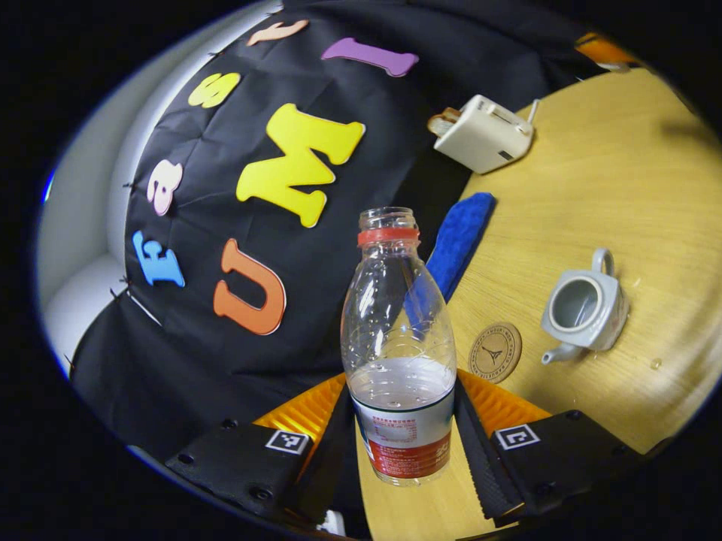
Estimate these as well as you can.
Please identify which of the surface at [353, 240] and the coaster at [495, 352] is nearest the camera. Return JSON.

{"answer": "coaster at [495, 352]"}

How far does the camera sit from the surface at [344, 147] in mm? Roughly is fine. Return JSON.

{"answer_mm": 521}

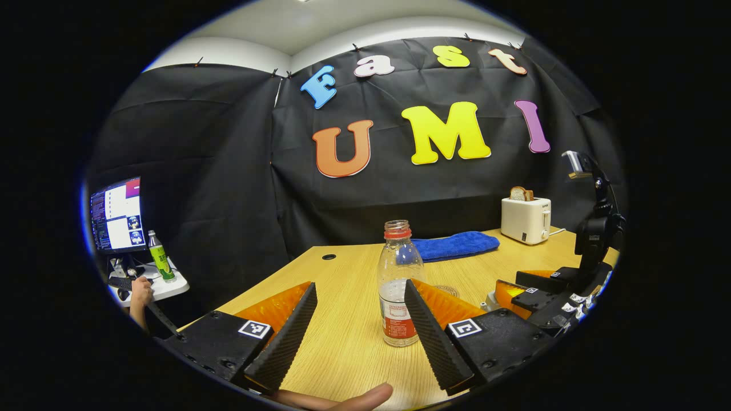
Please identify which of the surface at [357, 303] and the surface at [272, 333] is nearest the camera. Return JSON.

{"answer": "surface at [272, 333]"}

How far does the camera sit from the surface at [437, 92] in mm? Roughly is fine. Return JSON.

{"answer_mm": 563}

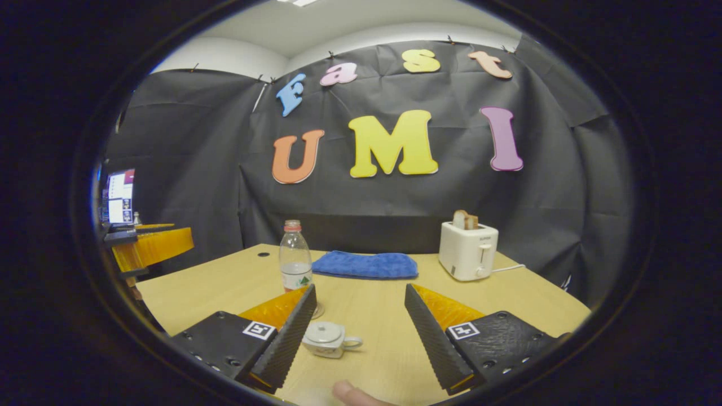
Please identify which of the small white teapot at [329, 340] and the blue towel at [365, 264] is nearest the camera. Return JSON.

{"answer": "small white teapot"}

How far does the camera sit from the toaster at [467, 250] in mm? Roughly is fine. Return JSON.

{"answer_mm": 434}

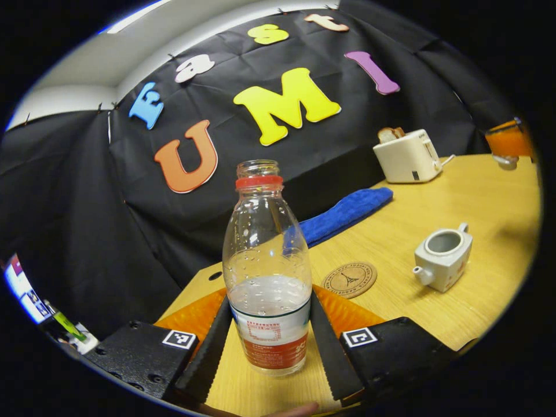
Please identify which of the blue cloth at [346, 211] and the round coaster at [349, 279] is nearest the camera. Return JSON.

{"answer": "round coaster"}

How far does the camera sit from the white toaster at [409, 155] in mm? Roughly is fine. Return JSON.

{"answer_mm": 374}

